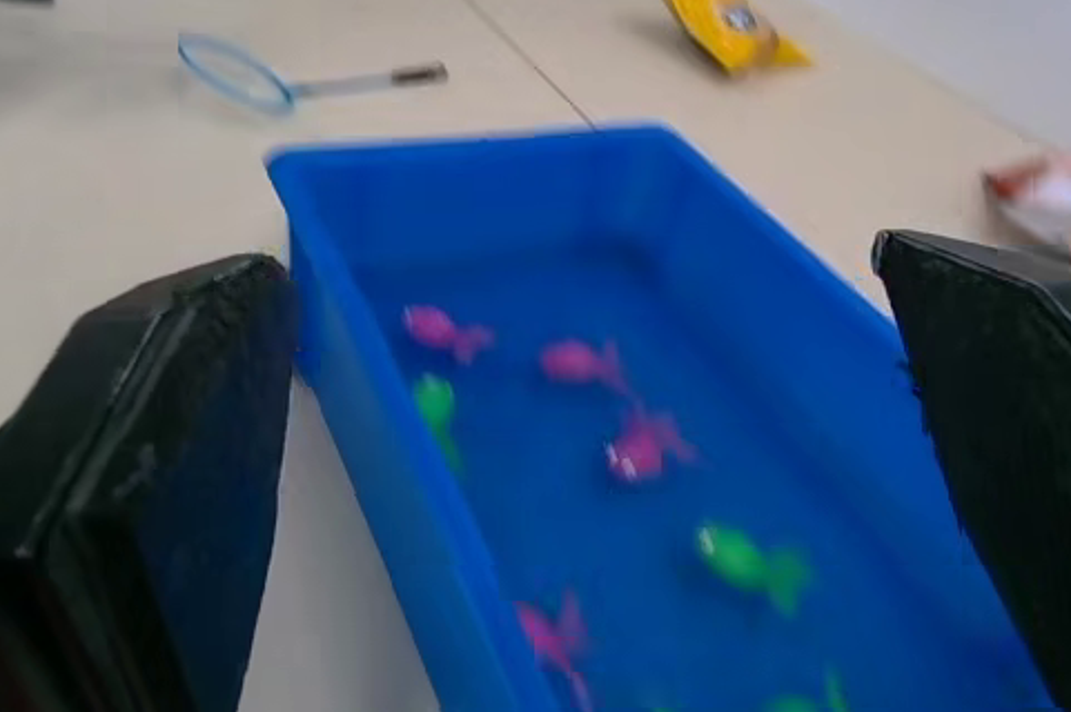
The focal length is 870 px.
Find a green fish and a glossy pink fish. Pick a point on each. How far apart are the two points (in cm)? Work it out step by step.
Green fish: at (773, 572), depth ≈ 29.3 cm
Glossy pink fish: at (433, 328), depth ≈ 35.0 cm
Difference in the image plane ≈ 14.4 cm
Depth difference = 35.0 − 29.3 = 5.7 cm
Total distance = √(difference in the image plane² + depth difference²) = √(14.4² + 5.7²) = 15.5 cm
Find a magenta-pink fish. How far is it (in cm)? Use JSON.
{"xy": [651, 434], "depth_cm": 34.0}
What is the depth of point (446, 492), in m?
0.224
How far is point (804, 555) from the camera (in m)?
0.301
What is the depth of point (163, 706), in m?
0.063
